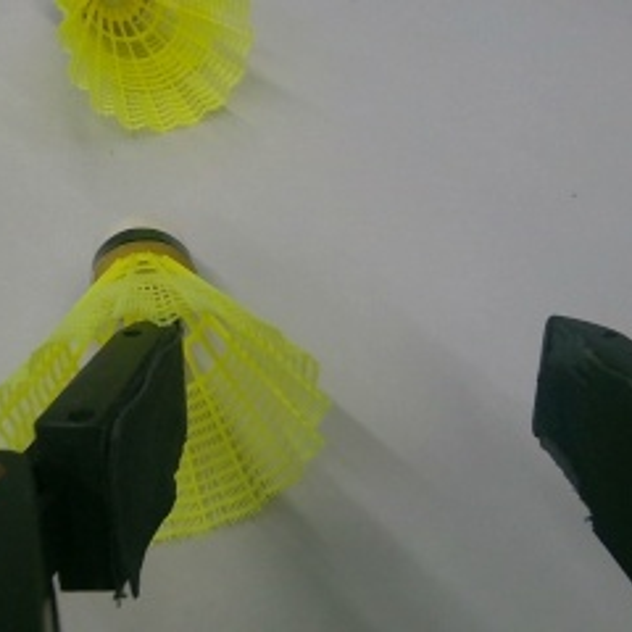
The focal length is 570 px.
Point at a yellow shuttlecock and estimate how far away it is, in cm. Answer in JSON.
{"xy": [156, 48], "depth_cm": 22.0}
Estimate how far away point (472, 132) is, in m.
0.224
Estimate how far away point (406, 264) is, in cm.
18.3
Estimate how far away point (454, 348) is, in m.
0.167
